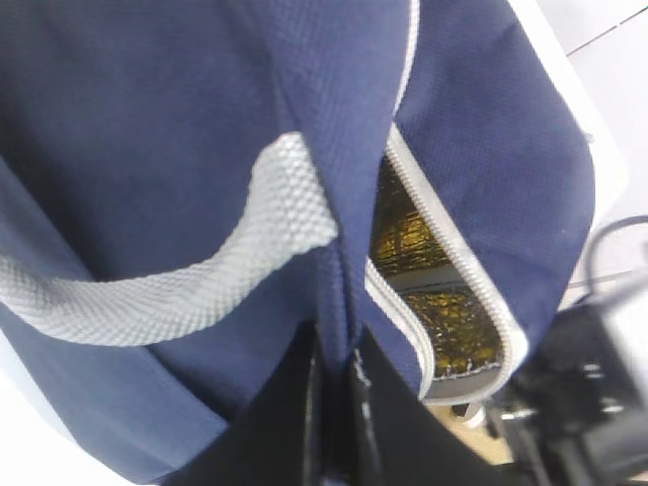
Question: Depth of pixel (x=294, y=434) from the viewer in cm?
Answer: 7.3

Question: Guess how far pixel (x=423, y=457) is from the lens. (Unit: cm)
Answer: 6.7

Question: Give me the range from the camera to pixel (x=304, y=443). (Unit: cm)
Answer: 7.0

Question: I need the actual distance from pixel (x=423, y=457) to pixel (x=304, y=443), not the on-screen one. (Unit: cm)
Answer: 1.6

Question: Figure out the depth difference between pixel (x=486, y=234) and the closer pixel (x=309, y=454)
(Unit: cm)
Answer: 9.9

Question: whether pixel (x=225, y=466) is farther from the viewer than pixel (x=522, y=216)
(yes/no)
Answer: no

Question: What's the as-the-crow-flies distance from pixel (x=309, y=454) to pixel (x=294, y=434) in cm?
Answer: 0.5

